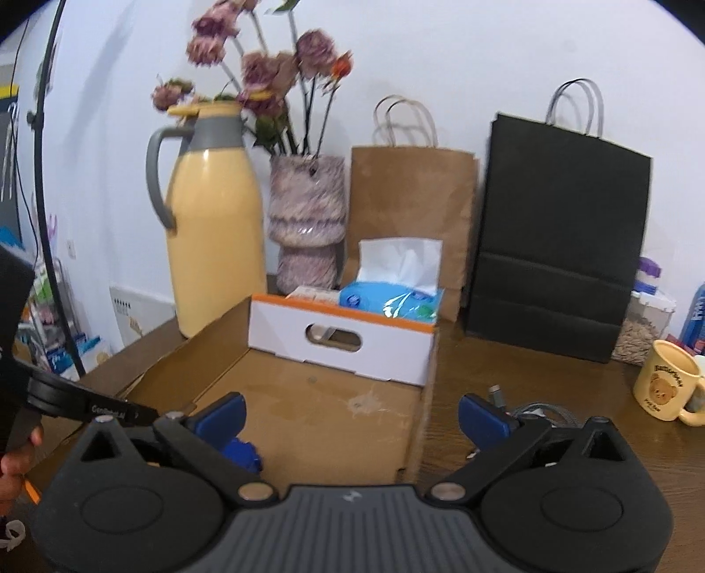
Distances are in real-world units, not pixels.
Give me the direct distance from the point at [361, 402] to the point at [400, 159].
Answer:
The distance is about 37.4 cm.
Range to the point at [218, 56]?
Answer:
It's 38.7 cm away.
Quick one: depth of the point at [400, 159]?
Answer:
Approximately 47.4 cm.
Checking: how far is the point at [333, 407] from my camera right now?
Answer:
32.4 cm, roughly.
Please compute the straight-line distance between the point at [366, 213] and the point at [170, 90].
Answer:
About 44.3 cm, straight-line.
